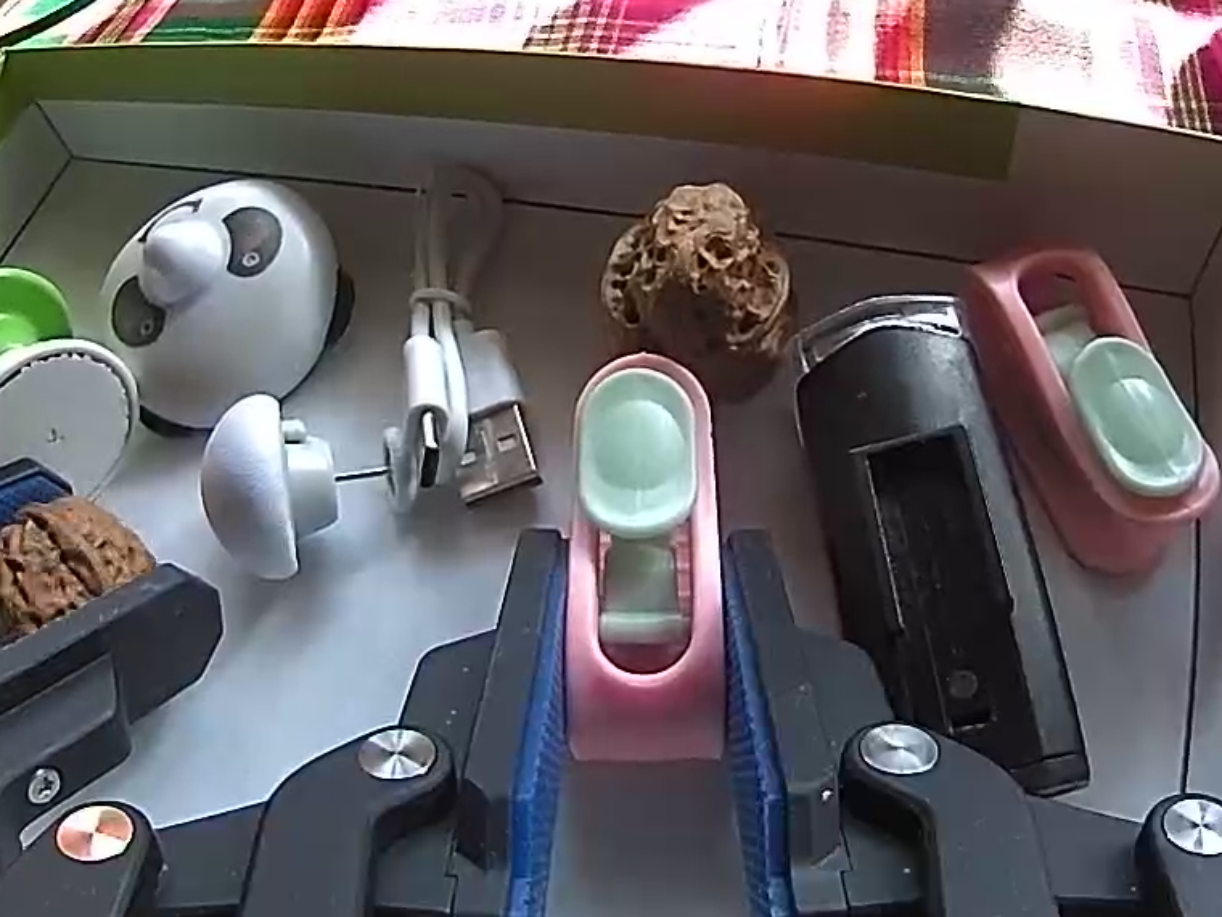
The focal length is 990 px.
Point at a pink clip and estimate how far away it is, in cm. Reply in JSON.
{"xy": [643, 625], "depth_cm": 10.7}
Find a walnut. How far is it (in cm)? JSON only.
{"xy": [698, 283], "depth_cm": 12.6}
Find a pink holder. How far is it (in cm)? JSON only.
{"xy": [1108, 523], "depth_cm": 11.2}
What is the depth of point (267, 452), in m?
0.123
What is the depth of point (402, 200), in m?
0.178
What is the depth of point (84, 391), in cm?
13.7
